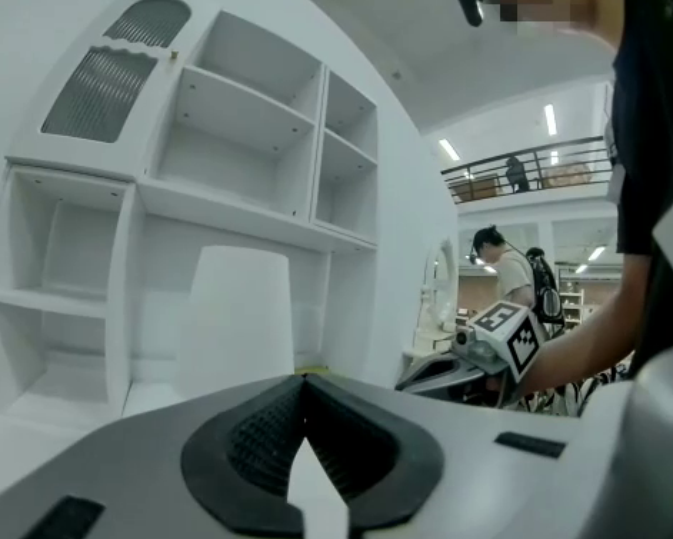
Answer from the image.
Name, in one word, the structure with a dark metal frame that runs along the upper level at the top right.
Railing
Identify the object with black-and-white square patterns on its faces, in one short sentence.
It is a cube with fiducial markers on it.
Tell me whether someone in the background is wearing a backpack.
Yes, someone is.
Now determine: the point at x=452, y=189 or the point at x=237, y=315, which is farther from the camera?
The point at x=452, y=189
